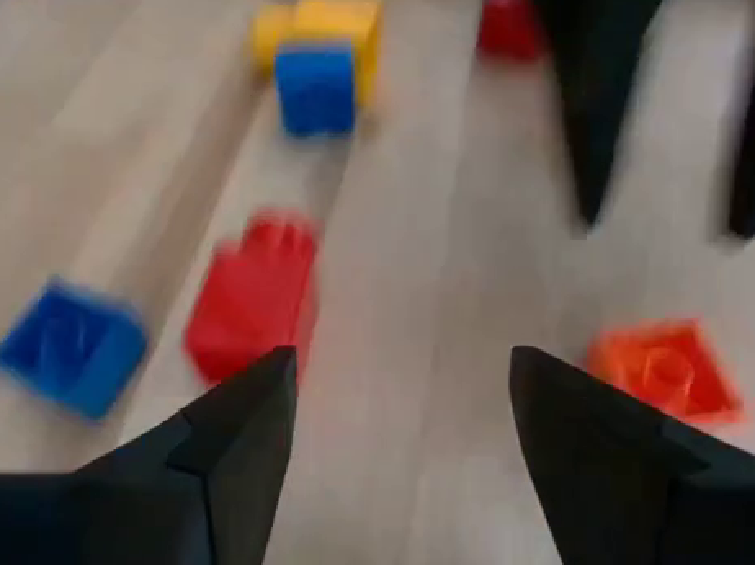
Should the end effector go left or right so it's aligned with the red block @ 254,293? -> From what I can see, left.
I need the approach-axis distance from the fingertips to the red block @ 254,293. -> 4.8 cm ahead.
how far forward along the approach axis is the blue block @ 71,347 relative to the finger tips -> 4.7 cm or so.
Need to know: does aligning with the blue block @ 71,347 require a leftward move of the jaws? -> Yep
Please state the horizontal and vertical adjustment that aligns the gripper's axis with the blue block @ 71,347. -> It's 9.7 cm left and 2.2 cm down in the gripper's frame.
